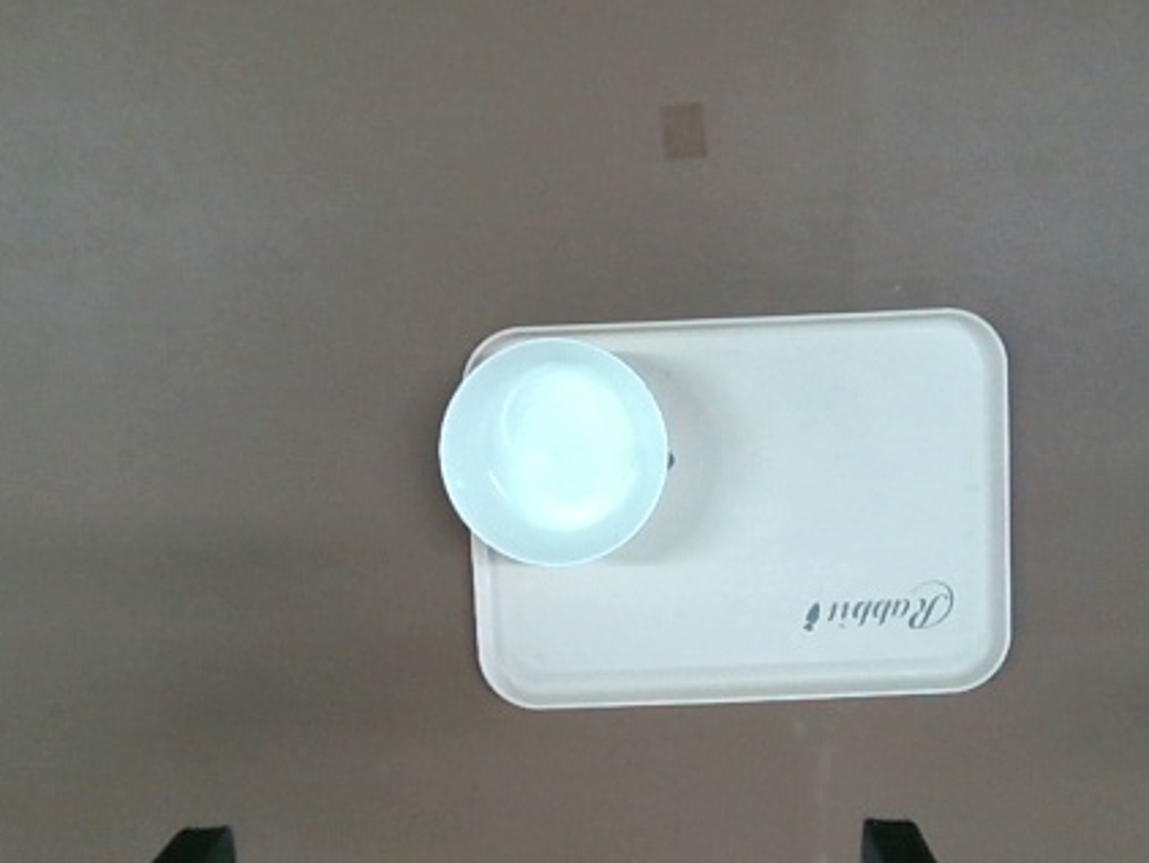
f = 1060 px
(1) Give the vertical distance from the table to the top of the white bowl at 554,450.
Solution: 4.5 centimetres
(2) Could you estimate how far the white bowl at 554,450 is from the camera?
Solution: 58.5 centimetres
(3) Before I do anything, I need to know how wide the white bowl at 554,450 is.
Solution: 11.9 centimetres
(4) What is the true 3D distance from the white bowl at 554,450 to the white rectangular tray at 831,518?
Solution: 16.3 centimetres
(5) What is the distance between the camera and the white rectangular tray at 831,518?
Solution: 60.3 centimetres
